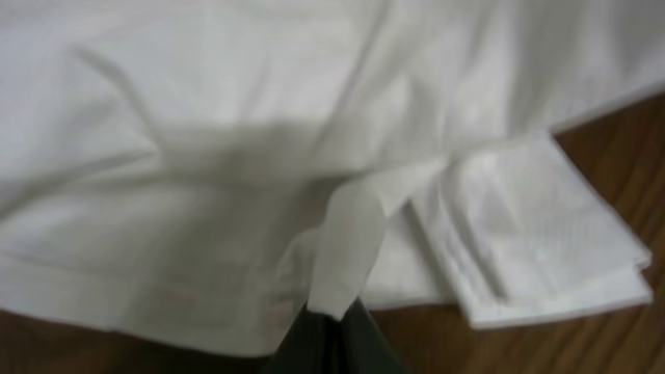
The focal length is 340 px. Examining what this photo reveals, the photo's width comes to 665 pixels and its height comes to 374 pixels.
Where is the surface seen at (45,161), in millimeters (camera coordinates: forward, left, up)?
(136, 118, 11)

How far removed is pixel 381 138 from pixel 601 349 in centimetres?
9.7

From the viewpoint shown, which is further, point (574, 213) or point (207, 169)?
point (207, 169)

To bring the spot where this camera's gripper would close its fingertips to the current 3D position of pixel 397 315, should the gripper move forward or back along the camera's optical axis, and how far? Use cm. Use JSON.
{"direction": "forward", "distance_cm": 1.9}

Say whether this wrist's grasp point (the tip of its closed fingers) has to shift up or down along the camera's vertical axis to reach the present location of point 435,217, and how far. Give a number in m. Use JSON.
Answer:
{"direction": "up", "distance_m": 0.024}

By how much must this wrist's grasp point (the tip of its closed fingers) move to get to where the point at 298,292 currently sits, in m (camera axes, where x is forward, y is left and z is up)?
(0.024, 0.012, -0.003)

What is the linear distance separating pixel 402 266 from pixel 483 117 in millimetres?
60

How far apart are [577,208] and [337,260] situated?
0.082 meters

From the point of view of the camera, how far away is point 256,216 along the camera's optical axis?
13.3cm

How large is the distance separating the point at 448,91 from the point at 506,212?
4.7cm

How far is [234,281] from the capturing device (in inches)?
4.84

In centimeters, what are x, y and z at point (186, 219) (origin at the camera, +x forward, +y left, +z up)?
(13.7, 6.0, -1.3)

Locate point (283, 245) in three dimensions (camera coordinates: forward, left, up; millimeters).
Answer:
(126, 19, -22)

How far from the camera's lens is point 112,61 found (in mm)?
127

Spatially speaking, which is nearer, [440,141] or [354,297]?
[354,297]

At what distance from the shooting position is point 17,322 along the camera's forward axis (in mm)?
127

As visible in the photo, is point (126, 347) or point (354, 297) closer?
point (354, 297)

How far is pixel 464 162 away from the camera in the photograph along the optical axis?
0.116 metres

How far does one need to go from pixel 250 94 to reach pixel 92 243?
3.48 inches

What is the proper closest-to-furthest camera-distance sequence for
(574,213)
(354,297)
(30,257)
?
(354,297)
(574,213)
(30,257)

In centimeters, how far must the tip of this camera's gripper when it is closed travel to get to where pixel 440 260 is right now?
3.7

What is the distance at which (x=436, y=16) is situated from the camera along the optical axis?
138 mm

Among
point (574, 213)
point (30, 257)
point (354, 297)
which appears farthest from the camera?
point (30, 257)

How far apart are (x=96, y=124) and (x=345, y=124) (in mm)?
102

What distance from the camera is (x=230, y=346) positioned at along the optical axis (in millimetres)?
114

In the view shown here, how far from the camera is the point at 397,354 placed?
0.110 metres

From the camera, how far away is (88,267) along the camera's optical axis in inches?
5.20
